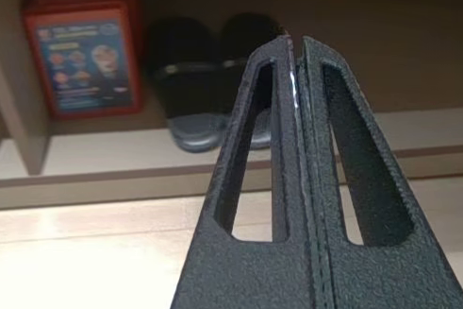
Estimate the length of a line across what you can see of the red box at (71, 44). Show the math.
Physical size ≈ 13.7 cm
Endpoints: (31, 47), (133, 40)
Apparent size = √((133 - 31)² + (47 - 40)²) = 102 px
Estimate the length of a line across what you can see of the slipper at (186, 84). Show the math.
Physical size ≈ 9.9 cm
Endpoints: (154, 90), (218, 79)
Apparent size = √((218 - 154)² + (90 - 79)²) = 65 px
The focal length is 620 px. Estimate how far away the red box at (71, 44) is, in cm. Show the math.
Depth = focal length × physical size / apparent size = 620 × 13.7 / 102 = 83.3 cm
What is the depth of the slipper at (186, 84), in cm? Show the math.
Depth = focal length × physical size / apparent size = 620 × 9.9 / 65 = 94.4 cm
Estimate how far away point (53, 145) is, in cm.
89.3
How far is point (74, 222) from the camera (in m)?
0.887
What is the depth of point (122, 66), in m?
0.869
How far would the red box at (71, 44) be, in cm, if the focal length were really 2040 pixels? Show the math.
Depth = focal length × physical size / apparent size = 2040 × 13.7 / 102 = 274.0 cm
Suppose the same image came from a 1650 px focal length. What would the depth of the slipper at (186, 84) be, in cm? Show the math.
Depth = focal length × physical size / apparent size = 1650 × 9.9 / 65 = 251.3 cm
